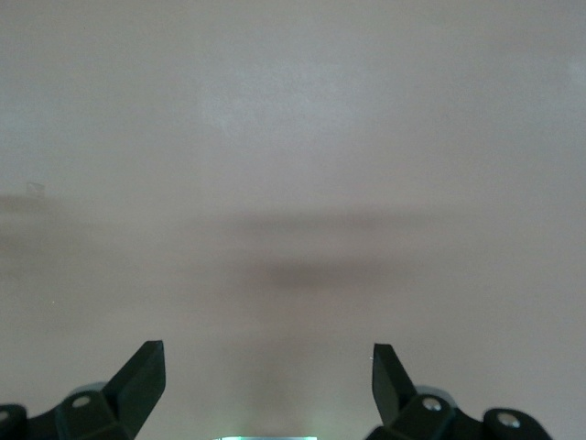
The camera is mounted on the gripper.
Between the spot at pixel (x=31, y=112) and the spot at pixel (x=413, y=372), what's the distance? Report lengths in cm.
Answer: Approximately 75.1 centimetres.
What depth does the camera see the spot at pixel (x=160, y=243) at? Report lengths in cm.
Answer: Approximately 57.7 centimetres.
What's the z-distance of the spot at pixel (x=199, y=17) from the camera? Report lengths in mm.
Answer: Approximately 513 millimetres.
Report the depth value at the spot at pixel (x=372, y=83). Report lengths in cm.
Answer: Approximately 52.5 centimetres.
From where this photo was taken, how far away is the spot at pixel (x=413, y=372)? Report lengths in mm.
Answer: Approximately 608 millimetres.
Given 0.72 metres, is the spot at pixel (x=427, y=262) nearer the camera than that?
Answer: Yes.
